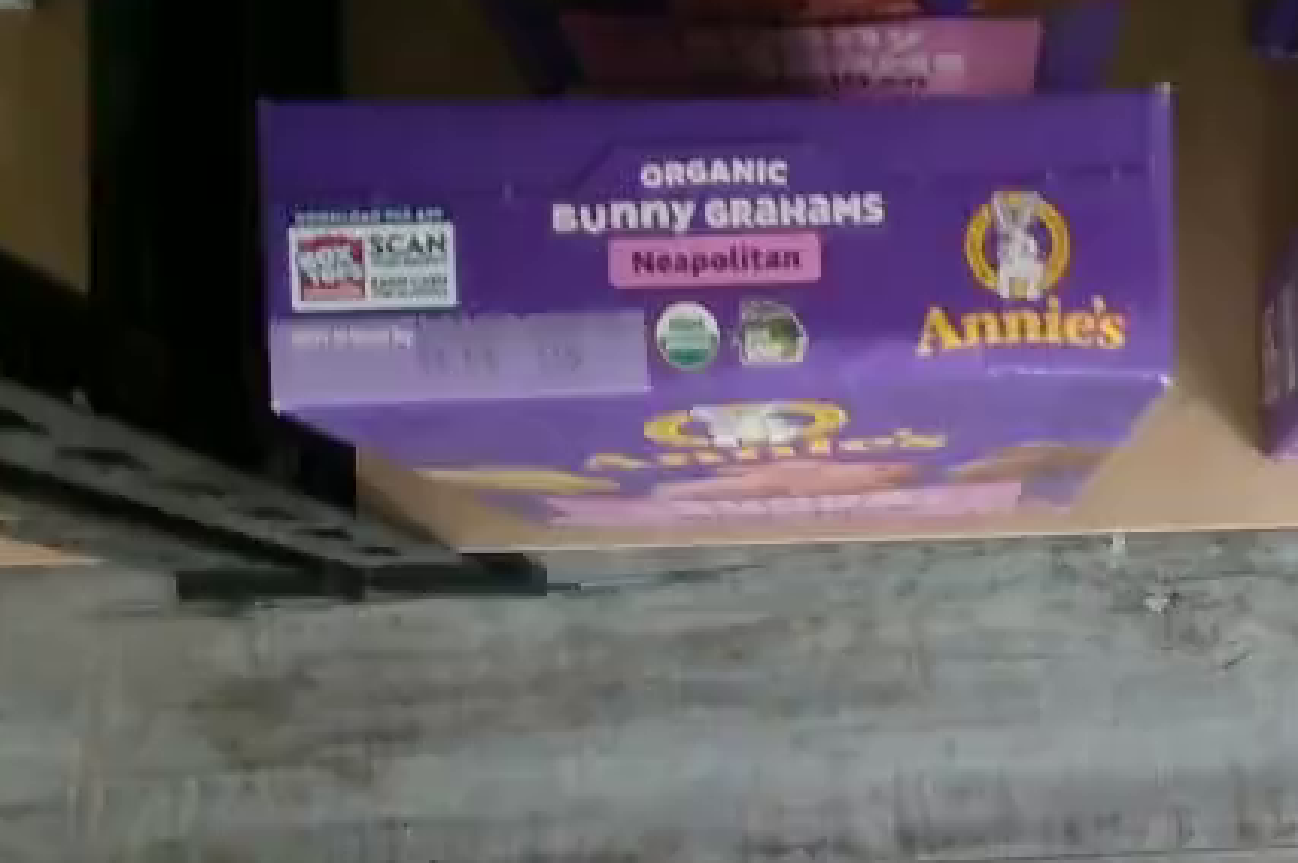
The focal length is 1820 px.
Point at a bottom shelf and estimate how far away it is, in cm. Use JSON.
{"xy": [1208, 469], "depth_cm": 47.6}
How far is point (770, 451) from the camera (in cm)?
33.0
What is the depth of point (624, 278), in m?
0.27
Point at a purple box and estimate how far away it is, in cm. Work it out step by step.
Position in the image: (715, 238)
Opposite edges: (271, 318), (1171, 304)
Span in pixels = sqrt((1171 - 271)^2 + (318 - 304)^2) = 900 px
Real span: about 13.4 cm
Distance from the camera = focal length * real span / span in pixels = 1820 * 13.4 / 900 = 27.1 cm
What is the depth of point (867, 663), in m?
0.55
